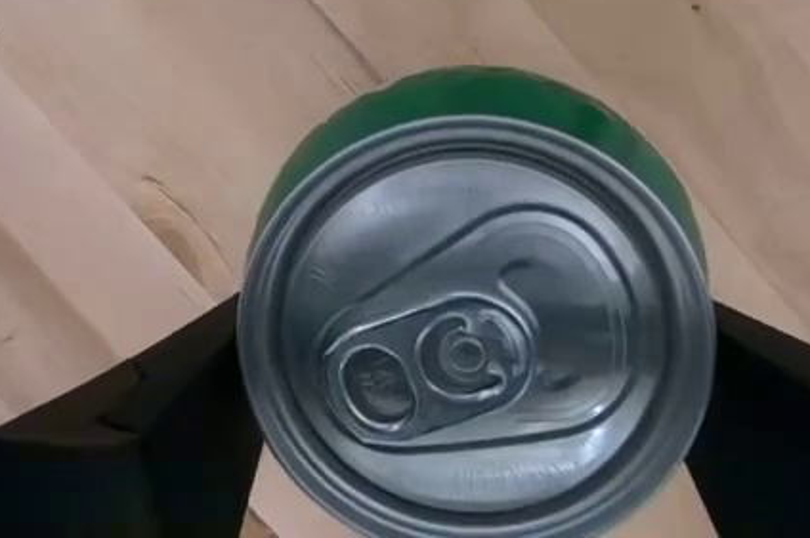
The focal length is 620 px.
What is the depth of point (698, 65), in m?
0.175
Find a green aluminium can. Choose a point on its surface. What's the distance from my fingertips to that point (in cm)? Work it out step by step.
Where the fingertips would meet: pixel (472, 306), depth ≈ 10.9 cm
Green aluminium can: pixel (478, 310), depth ≈ 7.9 cm
Forward = object depth - fingertip depth = 7.9 - 10.9 = -3.0 cm
Right of the fingertips ≈ -0.2 cm
Down from the fingertips ≈ -0.5 cm
Total distance = √(forward² + right² + down²) = √((-3.0)² + (-0.2)² + (-0.5)²) = 3.0 cm
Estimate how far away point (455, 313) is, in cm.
7.9
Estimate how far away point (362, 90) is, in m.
0.188
